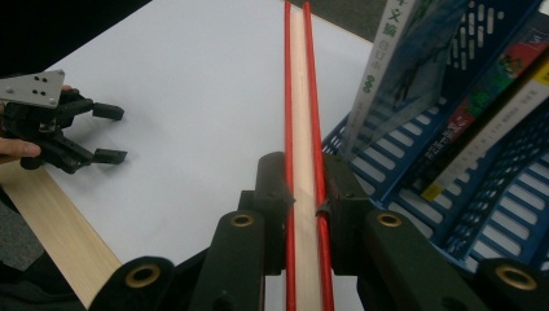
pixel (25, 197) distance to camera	41.2 centimeters
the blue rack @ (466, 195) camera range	35.2 centimeters
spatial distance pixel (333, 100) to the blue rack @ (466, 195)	22.0 centimeters
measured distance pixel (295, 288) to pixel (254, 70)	43.7 centimeters
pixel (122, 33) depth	54.1 centimeters
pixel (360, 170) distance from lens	37.7 centimeters
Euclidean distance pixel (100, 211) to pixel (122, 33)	35.7 centimeters
